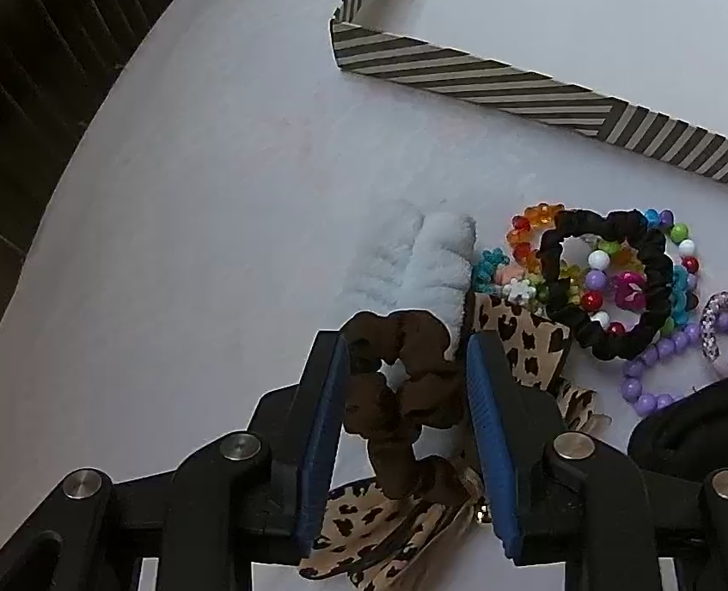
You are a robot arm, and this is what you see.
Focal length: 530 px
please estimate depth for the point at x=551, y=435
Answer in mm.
The estimated depth of the point at x=551, y=435 from the camera is 84 millimetres.
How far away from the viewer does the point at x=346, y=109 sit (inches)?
The camera is separated from the point at x=346, y=109 by 10.3 inches.
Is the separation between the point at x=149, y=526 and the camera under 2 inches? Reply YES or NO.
NO
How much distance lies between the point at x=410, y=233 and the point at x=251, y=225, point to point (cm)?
Taking depth into account, the point at x=410, y=233 and the point at x=251, y=225 are 8.1 centimetres apart.
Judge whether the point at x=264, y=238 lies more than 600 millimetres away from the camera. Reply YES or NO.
NO
